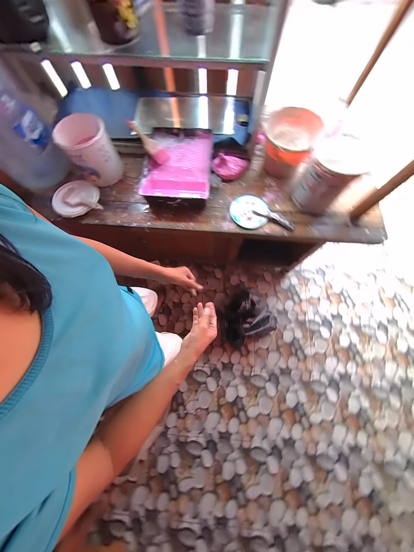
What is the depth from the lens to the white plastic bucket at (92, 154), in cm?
73.2
